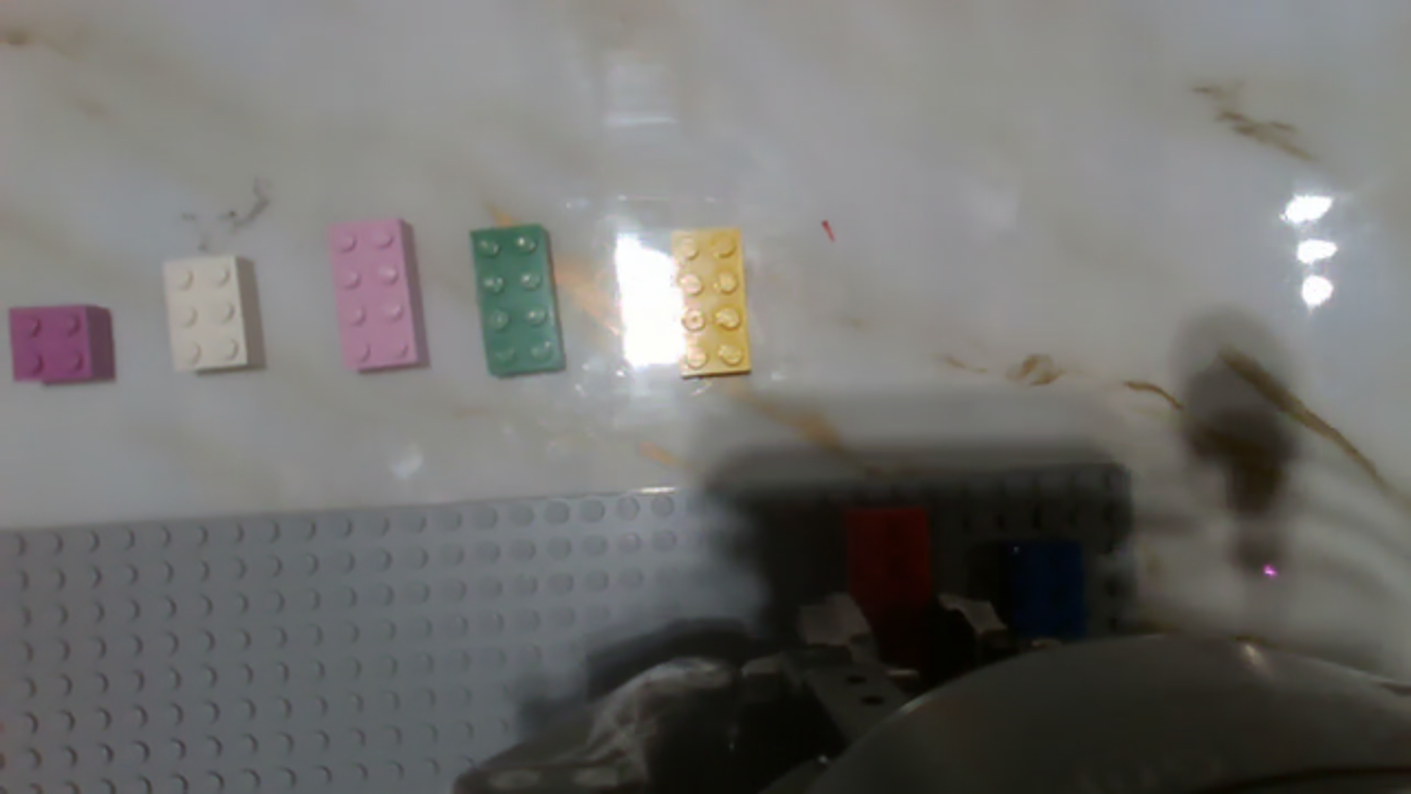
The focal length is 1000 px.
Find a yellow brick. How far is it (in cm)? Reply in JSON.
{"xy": [708, 252], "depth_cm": 22.2}
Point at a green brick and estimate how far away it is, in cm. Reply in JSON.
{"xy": [521, 331], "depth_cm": 22.1}
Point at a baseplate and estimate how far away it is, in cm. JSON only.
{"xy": [311, 651], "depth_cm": 22.5}
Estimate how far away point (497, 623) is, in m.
0.23
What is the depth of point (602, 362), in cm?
23.0
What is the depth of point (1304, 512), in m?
0.24
